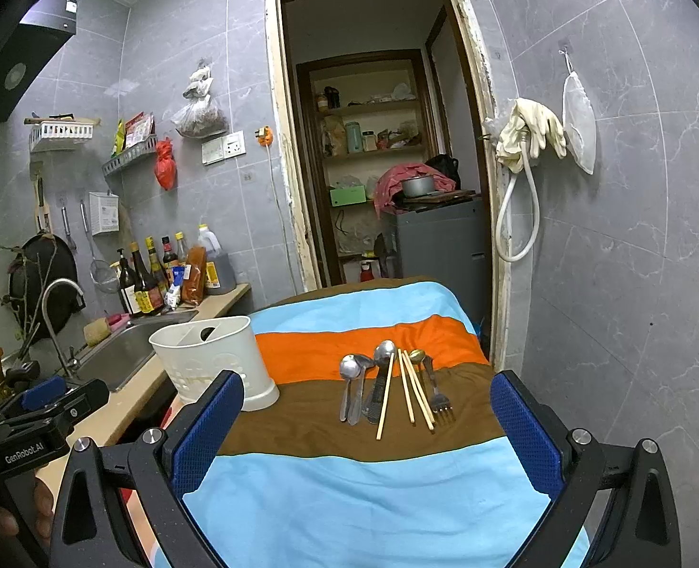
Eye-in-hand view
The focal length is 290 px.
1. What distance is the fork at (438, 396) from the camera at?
0.35 metres
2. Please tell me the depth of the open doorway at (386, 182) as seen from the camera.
1.93 metres
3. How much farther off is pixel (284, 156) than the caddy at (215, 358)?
0.56 metres
